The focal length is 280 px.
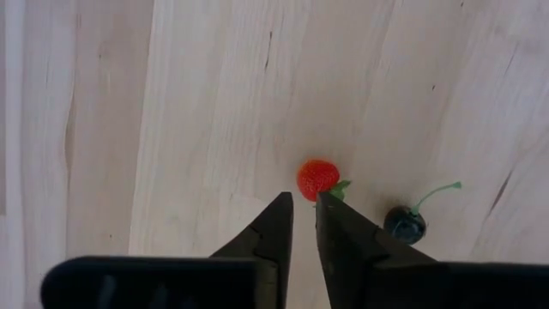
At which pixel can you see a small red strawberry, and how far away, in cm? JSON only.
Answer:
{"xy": [317, 178], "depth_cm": 16.9}

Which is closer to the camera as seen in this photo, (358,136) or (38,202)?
(358,136)

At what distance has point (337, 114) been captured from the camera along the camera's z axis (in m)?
0.172

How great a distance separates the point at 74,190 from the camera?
0.629 ft

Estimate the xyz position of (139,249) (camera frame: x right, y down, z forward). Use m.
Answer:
(-0.098, 0.066, 0.198)

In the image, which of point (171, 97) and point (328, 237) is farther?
point (171, 97)

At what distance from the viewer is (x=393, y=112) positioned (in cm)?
17.0

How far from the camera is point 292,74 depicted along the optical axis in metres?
0.169

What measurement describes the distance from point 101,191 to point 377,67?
0.652 ft

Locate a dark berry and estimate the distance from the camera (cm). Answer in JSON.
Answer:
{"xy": [405, 224], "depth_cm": 16.4}

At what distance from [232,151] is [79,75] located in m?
0.110

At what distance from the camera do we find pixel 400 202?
0.180 m

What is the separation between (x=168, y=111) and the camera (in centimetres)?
17.7

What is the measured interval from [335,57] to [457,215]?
0.420 feet

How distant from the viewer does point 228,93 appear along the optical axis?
0.173 metres

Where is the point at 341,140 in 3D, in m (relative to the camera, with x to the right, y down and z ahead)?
(0.041, -0.011, 0.175)

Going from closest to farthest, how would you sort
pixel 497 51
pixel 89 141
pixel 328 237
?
pixel 328 237
pixel 497 51
pixel 89 141

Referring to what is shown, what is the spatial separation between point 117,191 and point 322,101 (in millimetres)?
151

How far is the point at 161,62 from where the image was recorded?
0.172m
